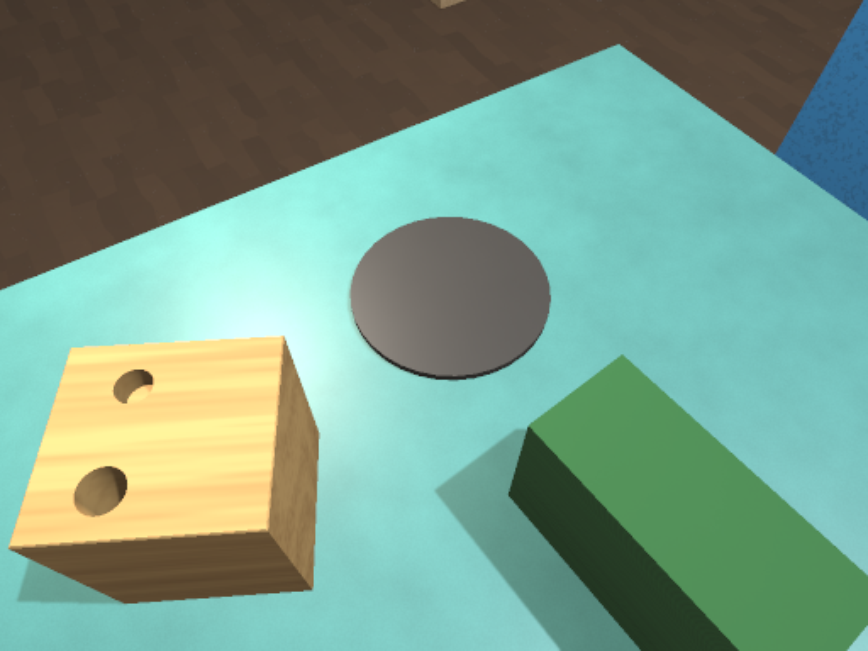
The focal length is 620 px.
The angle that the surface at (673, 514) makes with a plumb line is 90°.
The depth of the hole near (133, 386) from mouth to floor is 1.0 cm.
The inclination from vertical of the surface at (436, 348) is 90°.
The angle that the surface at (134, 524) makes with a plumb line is 90°.
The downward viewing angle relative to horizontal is 56°.
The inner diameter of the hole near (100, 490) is 1.4 cm.
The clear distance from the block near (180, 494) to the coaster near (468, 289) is 4.5 cm.
